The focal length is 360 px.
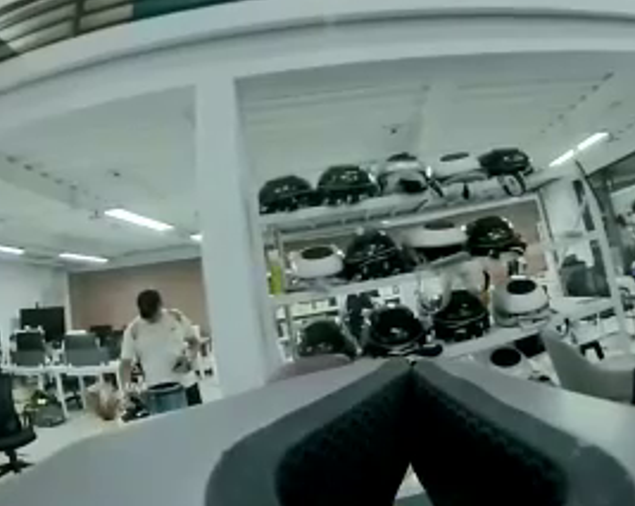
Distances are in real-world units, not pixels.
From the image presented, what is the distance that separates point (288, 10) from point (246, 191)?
1.043 m

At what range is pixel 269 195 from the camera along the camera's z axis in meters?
1.876

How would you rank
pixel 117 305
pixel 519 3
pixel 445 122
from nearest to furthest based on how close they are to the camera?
pixel 519 3 → pixel 445 122 → pixel 117 305

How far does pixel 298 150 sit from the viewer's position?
3.661 metres

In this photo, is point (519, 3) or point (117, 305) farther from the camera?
point (117, 305)

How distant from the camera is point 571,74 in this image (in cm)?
237.4

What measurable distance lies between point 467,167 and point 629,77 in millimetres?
2622

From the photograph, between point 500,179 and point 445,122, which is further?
point 445,122

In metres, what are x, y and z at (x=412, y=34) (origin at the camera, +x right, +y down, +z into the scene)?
(0.511, -1.265, 1.779)

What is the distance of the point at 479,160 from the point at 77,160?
3.515m

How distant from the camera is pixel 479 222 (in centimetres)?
187.8

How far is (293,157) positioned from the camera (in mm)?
3779

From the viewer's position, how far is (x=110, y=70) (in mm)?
1932

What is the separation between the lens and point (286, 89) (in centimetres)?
202.7

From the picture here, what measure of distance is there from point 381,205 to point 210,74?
1.199 meters

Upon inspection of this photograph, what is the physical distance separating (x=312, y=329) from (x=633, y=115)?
193.37 inches

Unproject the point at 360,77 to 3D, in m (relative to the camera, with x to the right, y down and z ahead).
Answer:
(0.225, -1.040, 1.959)

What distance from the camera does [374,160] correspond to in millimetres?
4072

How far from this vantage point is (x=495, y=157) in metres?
1.850

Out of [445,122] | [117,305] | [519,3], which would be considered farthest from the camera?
[117,305]

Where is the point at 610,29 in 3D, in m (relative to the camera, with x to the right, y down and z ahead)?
(2.006, -1.532, 1.655)

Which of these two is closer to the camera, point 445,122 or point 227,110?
point 227,110

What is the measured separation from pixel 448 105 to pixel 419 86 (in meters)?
0.445
